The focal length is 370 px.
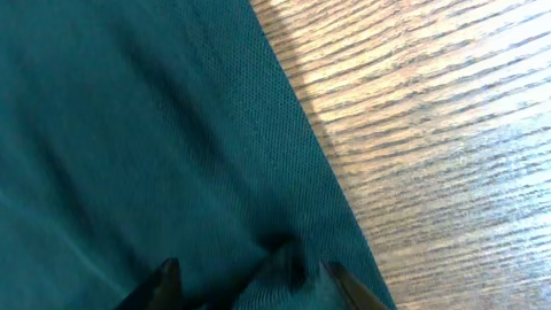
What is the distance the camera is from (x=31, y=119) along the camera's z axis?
0.124 metres

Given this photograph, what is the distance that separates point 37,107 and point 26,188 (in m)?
0.032

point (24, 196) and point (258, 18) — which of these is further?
point (24, 196)

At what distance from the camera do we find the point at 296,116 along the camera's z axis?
10.9cm

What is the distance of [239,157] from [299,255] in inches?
1.42

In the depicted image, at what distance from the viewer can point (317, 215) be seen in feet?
0.377

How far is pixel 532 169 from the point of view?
103 millimetres

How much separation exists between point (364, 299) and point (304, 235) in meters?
0.046

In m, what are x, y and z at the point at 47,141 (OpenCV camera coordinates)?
(-0.080, -0.005, 0.126)

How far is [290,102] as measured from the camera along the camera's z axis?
0.353 ft

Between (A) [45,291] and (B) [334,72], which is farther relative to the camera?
(A) [45,291]

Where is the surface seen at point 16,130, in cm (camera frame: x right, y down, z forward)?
(-9.2, -0.9, 12.7)

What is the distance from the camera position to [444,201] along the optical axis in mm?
109

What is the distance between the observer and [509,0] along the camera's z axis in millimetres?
92

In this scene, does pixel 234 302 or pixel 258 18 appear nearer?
pixel 258 18

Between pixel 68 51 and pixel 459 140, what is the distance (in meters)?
0.121

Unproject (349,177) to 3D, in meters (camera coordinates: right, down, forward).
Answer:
(0.022, 0.007, 0.112)

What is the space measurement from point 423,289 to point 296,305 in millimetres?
40

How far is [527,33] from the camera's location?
9.3 centimetres

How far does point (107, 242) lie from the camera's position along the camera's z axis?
13.2 cm
